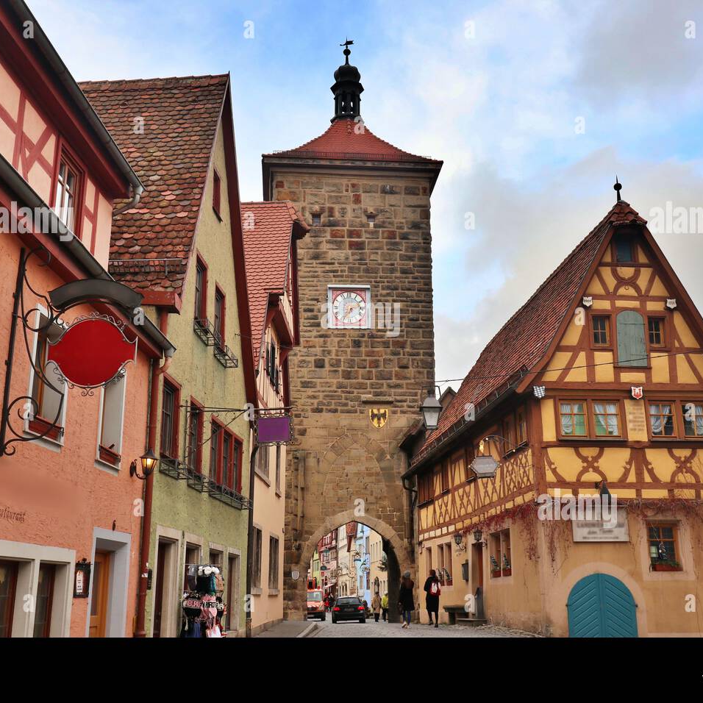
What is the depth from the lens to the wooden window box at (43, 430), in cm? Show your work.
Edges: (28, 422), (63, 435)
Actual size across the view ≈ 33.2 cm
Size in the image = √((63 - 28)² + (435 - 422)²) = 37 px
Focal length ≈ 890 px
Depth = focal length × actual size / size in the image = 890 × 33.2 / 37 = 798.6 cm
